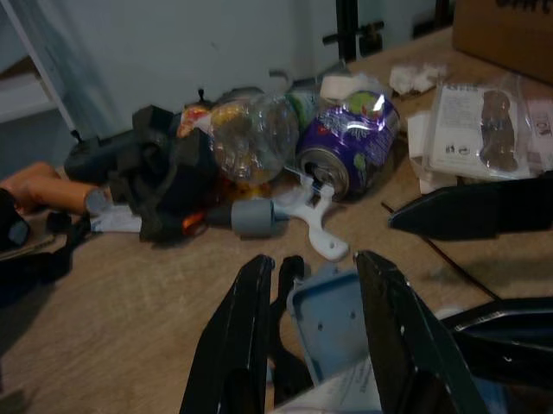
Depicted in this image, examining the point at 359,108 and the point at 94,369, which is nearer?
the point at 94,369

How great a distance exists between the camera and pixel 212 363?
0.07 metres

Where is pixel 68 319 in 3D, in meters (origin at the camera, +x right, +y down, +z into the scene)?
(-0.141, 0.076, 0.233)

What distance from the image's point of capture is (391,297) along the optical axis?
0.08m

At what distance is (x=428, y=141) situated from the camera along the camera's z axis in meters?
0.28

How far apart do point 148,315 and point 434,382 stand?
20.0cm

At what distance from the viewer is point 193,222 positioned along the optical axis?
275 mm

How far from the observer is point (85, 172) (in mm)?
360

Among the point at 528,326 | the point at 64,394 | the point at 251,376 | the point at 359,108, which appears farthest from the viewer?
the point at 359,108

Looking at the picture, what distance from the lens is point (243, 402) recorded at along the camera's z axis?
0.07m

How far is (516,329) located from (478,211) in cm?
6.7

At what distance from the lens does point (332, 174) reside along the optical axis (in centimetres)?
26.7

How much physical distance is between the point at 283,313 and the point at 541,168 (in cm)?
21.2

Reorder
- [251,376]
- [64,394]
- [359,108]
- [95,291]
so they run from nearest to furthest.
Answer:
[251,376], [64,394], [95,291], [359,108]

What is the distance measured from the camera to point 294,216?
27.3 centimetres

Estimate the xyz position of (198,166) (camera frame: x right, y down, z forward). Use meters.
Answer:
(-0.058, -0.028, 0.250)

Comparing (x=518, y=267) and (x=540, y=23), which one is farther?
(x=540, y=23)

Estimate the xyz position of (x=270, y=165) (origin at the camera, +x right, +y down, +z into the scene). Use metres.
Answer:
(-0.007, -0.030, 0.258)

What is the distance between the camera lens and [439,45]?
0.54 meters

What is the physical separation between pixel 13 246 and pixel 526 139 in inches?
16.37

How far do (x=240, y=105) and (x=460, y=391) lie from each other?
0.755ft

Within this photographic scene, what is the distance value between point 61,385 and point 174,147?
164 millimetres

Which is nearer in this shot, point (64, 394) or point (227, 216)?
point (64, 394)
